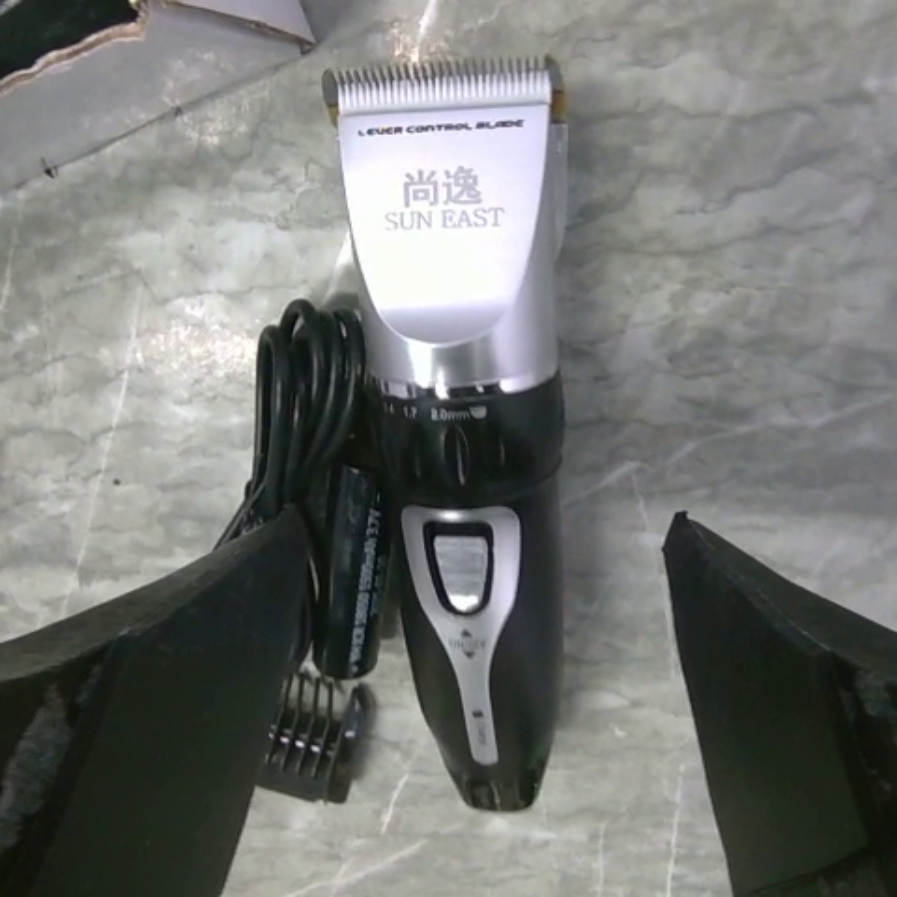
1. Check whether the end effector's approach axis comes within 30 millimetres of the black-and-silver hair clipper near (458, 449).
yes
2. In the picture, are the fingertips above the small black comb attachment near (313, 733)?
yes
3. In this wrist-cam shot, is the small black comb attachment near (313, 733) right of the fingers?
no
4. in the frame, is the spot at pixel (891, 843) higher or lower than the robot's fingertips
lower
